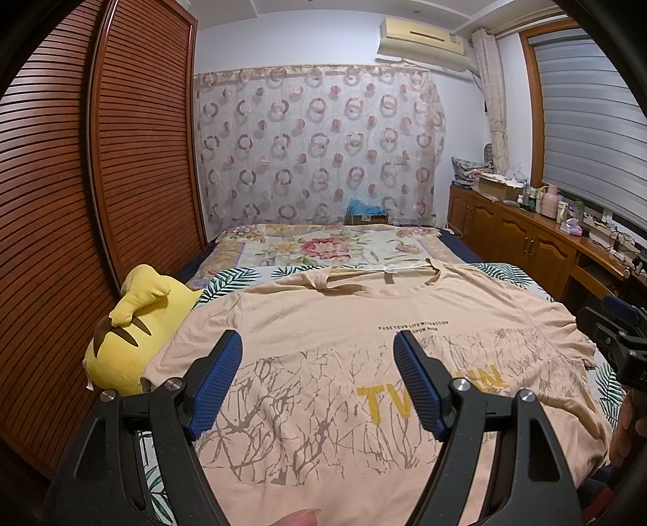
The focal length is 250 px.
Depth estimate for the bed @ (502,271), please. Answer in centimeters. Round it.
Its depth is about 43 cm.
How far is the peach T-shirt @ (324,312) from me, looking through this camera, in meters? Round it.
Looks like 0.34 m.
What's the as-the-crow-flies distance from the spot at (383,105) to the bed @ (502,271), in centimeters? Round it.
Looks like 192 cm.
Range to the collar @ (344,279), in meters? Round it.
I'd estimate 0.42 m.
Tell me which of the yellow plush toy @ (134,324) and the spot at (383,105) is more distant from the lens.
My answer is the spot at (383,105).
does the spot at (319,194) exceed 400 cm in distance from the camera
nope
